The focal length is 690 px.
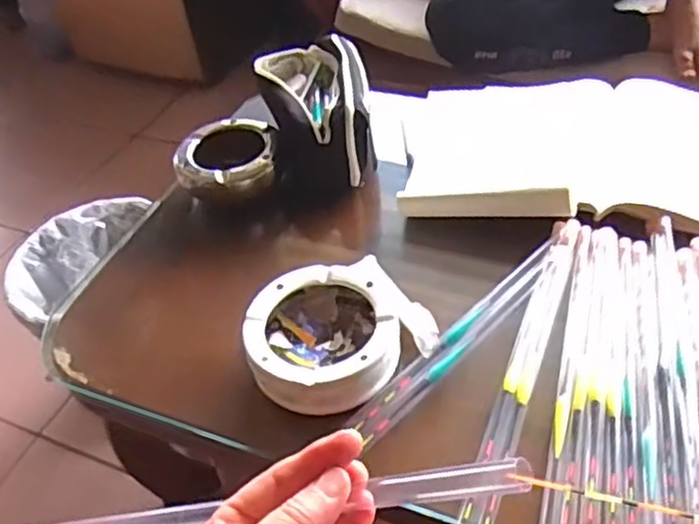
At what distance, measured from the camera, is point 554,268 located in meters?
0.714

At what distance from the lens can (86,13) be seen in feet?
6.334

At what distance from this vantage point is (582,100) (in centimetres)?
91.9

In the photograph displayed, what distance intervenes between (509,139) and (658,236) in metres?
0.257

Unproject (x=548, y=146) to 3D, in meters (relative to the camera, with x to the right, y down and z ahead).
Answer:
(0.256, -0.149, 0.891)

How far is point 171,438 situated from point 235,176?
340 mm

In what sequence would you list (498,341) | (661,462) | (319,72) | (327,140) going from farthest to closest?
(319,72)
(327,140)
(498,341)
(661,462)

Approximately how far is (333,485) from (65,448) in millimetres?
1028

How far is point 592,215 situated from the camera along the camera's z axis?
752 millimetres

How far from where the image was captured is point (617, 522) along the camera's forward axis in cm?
52.3

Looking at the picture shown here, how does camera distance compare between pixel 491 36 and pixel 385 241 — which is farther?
pixel 491 36

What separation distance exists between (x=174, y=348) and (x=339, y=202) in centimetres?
27.3

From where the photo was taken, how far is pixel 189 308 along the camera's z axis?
0.773 meters

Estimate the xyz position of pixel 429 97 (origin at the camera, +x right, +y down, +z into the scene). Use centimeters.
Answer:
(11.3, -23.2, 98.1)

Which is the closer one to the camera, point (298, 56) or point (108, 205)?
point (298, 56)

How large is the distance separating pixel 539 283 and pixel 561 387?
0.127 meters

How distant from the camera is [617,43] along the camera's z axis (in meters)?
1.167

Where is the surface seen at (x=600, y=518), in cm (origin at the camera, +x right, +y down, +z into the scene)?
(19.1, 19.6, 52.6)

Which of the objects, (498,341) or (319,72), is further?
(319,72)

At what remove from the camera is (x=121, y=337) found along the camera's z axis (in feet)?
2.450

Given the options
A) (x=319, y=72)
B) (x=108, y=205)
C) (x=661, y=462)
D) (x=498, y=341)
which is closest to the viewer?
(x=661, y=462)

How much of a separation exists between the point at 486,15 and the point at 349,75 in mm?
424

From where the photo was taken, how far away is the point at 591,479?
0.549 metres
